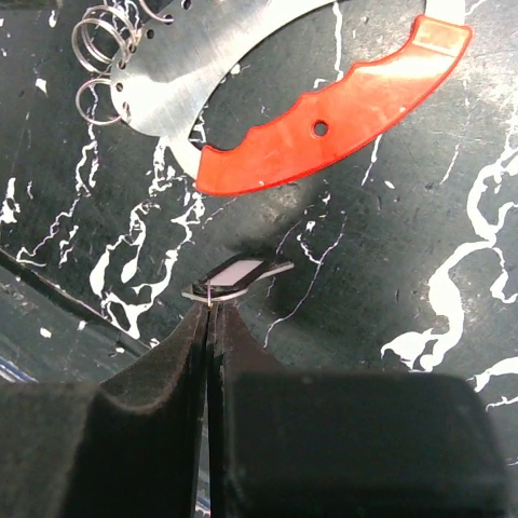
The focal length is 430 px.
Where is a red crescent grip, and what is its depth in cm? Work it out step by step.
Position in the image: (378, 92)
Edge pixels: (208, 193), (471, 32)
Apparent size = √((471 - 208)² + (193 - 32)²) = 308 px
True size ≈ 11.5 cm
Depth = focal length · true size / apparent size = 430 · 11.5 / 308 = 16.1 cm
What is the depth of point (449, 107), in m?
0.156
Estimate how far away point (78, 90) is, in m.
0.199
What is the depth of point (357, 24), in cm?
15.7
